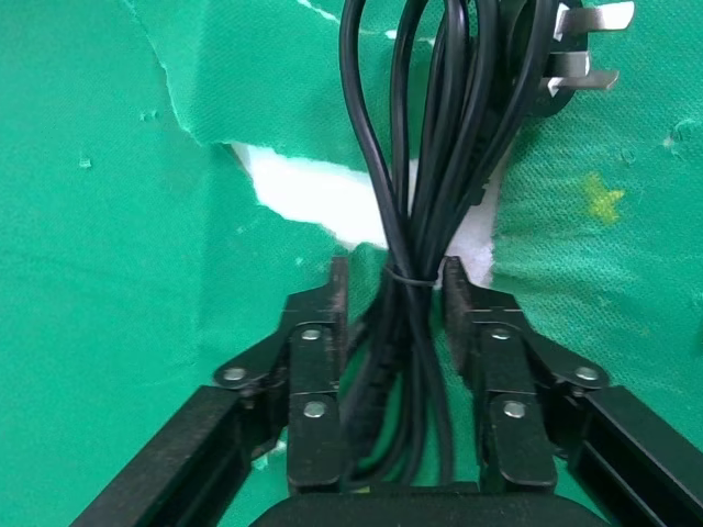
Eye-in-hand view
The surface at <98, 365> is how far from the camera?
About 24.1 centimeters from the camera.
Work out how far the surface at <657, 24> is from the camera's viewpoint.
Estimated at 15.4 centimeters.
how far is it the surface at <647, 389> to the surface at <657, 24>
Estimated: 12.8 centimeters.
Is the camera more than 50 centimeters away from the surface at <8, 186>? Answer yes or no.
No
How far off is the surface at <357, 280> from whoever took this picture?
The depth is 19.6 centimeters.
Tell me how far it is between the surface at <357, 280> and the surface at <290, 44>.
My estimate is 9.9 centimeters.
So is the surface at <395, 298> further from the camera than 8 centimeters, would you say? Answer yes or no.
Yes
